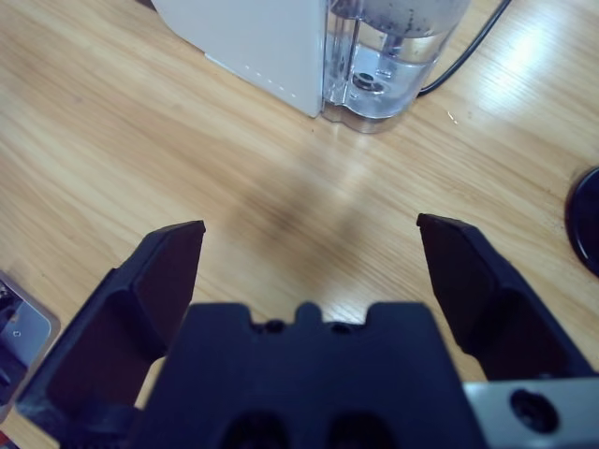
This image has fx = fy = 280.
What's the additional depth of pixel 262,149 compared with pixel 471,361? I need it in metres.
Roughly 0.039 metres
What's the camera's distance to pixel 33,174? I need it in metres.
Roughly 0.252 metres
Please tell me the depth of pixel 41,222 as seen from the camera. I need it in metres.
Roughly 0.245 metres
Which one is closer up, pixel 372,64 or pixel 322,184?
Pixel 372,64
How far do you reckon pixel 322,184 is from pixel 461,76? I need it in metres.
Roughly 0.167 metres
